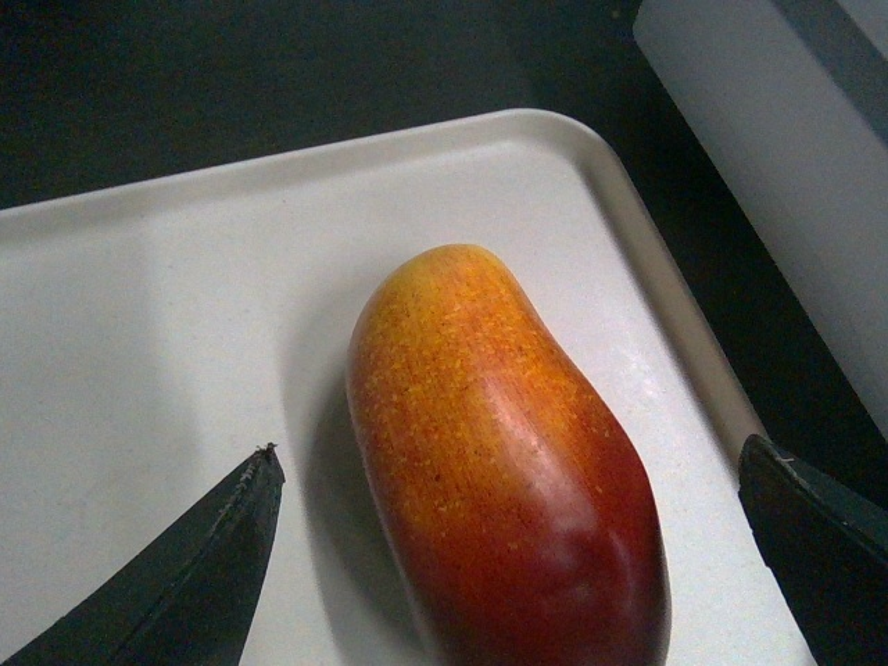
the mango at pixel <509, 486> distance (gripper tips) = 0.3 cm
